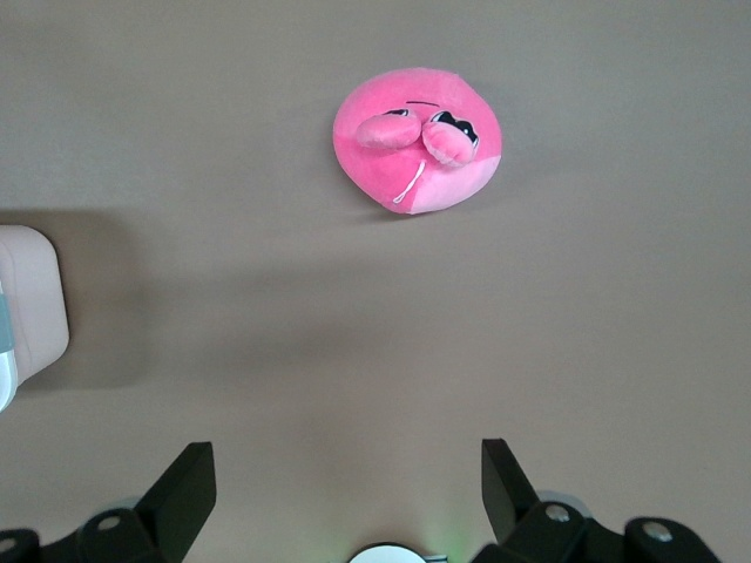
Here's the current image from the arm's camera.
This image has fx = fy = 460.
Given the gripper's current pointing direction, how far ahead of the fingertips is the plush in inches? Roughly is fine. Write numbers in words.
ten inches
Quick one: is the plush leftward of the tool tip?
no
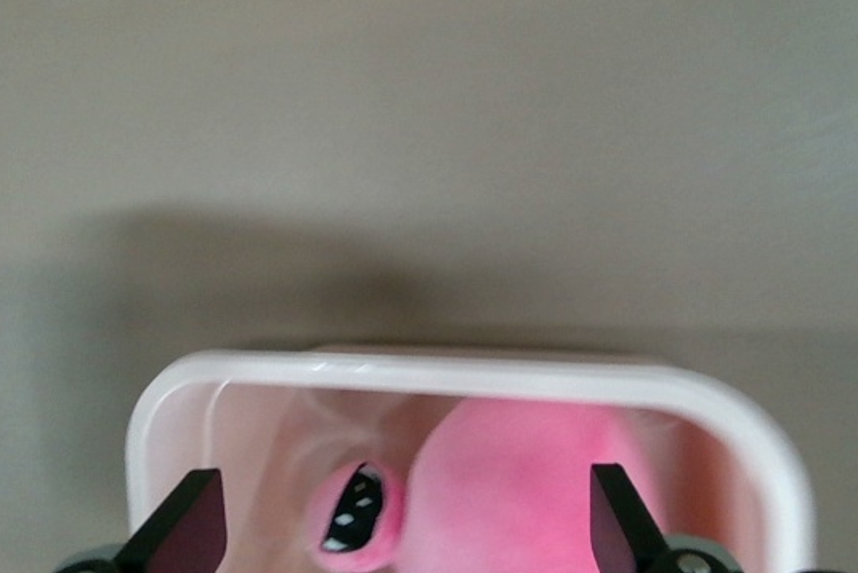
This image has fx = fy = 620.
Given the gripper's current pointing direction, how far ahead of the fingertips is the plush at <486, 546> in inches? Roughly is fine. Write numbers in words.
four inches
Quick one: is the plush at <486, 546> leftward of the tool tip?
no
